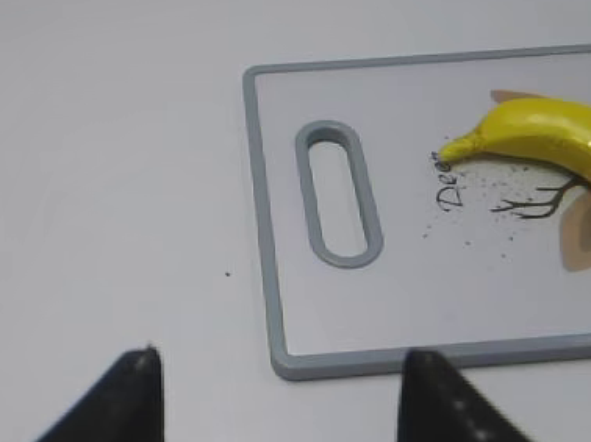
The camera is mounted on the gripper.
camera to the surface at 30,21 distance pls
55.8 centimetres
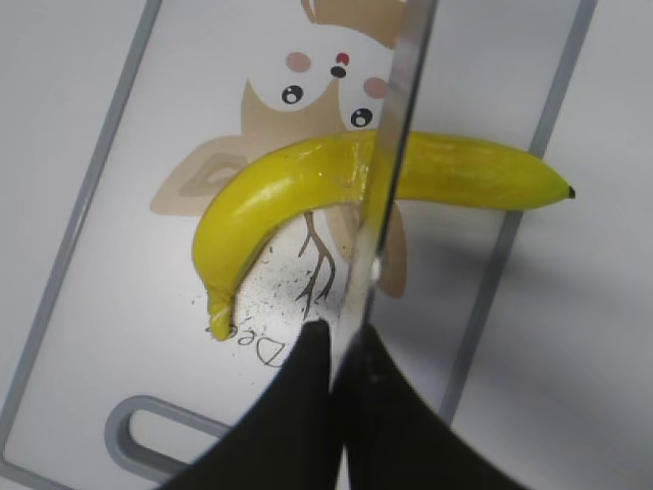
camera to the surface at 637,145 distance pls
25.4 centimetres
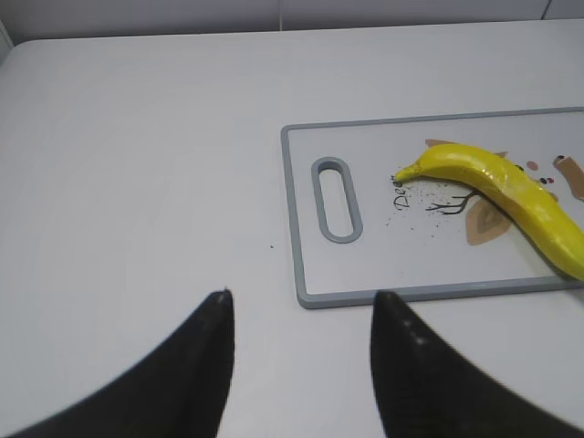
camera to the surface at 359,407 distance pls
32.4 centimetres
